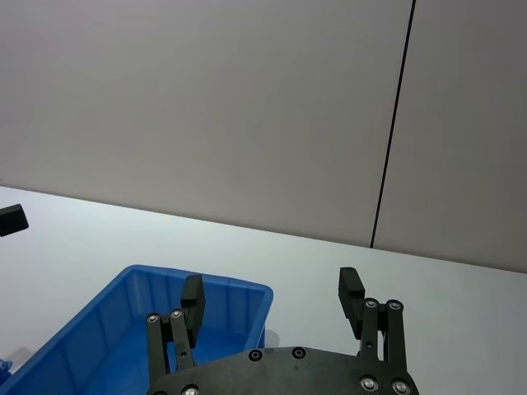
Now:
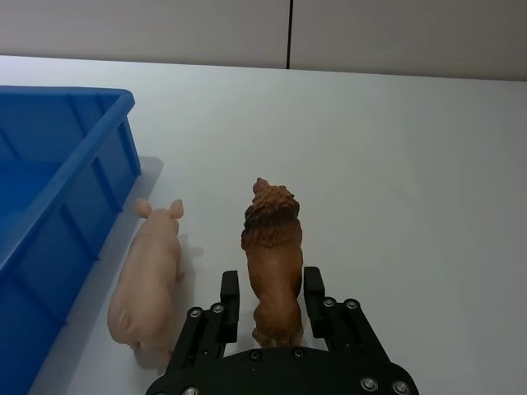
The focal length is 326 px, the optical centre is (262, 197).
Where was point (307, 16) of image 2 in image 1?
[392, 210]
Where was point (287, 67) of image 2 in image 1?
[372, 244]
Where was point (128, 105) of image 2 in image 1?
[270, 302]
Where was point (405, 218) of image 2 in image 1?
out of view
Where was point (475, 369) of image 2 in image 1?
out of view
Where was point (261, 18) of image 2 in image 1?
[353, 207]
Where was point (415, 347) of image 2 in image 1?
out of view
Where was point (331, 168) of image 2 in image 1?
[425, 362]
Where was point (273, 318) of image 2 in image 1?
out of view
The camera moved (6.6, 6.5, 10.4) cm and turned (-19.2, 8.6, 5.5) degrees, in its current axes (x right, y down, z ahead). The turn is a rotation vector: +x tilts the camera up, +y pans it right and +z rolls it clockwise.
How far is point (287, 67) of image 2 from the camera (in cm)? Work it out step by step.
In image 1: (372, 244)
Lens distortion: small
With the camera's turn undone = (372, 244) rotated by (19.2, -8.6, -5.5) degrees = (319, 126)
Parallax in y = 126 - 67 = 59 px
Pixels from centre = 126 - 197 = -71 px
Depth = (focal length * move down - pixels from centre * move ahead) / parallax = (326 * 6.5 - (-71) * 10.4) / 59 = (2119 - (-738.4)) / 59 = 2857.4 / 59 = 48.4 cm
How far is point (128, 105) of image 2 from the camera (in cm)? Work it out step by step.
In image 1: (270, 302)
Lens distortion: small
With the camera's turn undone = (270, 302) rotated by (19.2, -8.6, -5.5) degrees = (226, 191)
Parallax in x = 226 - 128 = 98 px
Pixels from centre = 226 - 262 = -36 px
Depth = (focal length * move right - pixels from centre * move ahead) / parallax = (326 * 6.6 - (-36) * 10.4) / 98 = (2151.6 - (-374.4)) / 98 = 2526 / 98 = 25.8 cm
